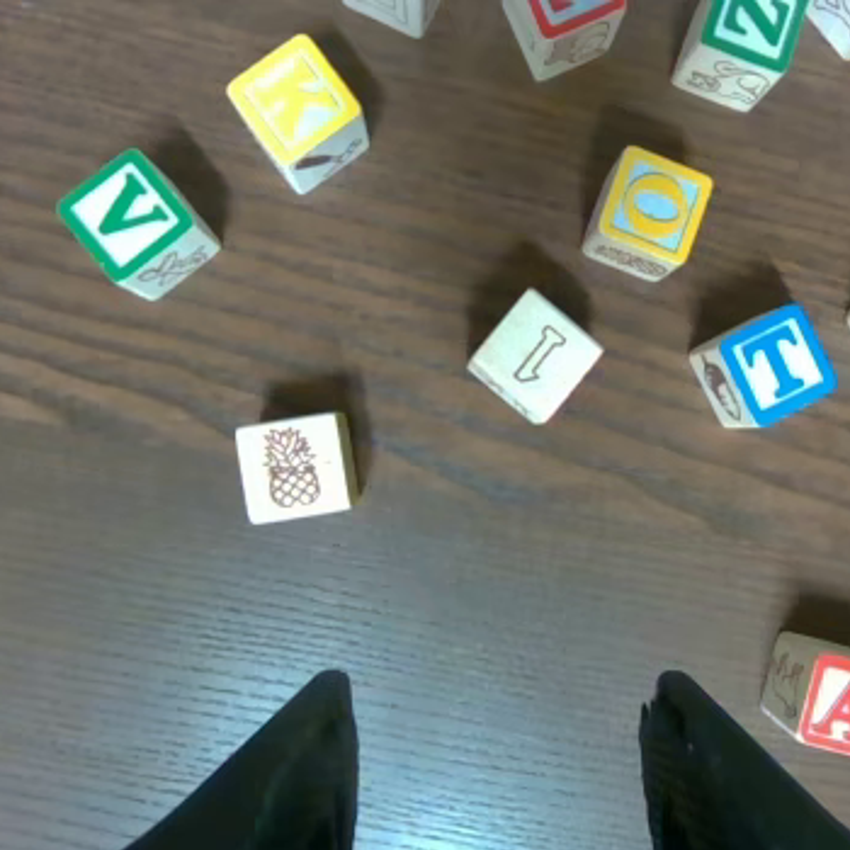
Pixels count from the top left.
Set the gripper width for the block at (290, 95): how wide is it, in mm? Number only.
31
